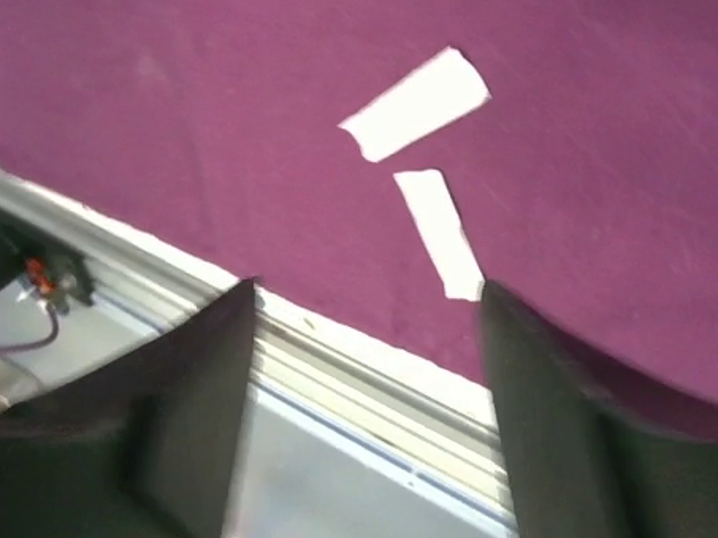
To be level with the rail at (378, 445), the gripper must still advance 0.08m.
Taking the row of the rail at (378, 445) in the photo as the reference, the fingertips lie above it.
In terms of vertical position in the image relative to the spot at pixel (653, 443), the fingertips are further up.
